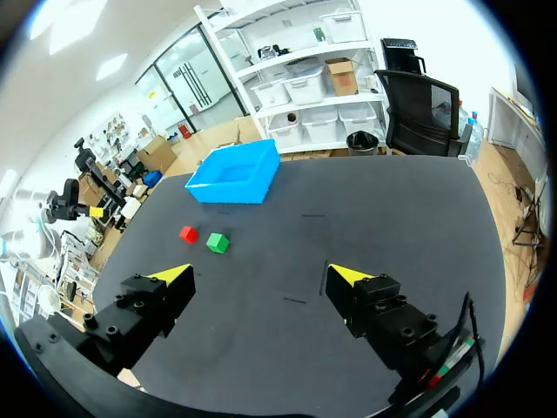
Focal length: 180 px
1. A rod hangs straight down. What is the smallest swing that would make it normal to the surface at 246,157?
86 degrees
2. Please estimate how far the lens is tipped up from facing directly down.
45 degrees
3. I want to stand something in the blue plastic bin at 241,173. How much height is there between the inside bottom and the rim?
2.8 in
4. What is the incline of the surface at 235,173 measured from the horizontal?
4 degrees
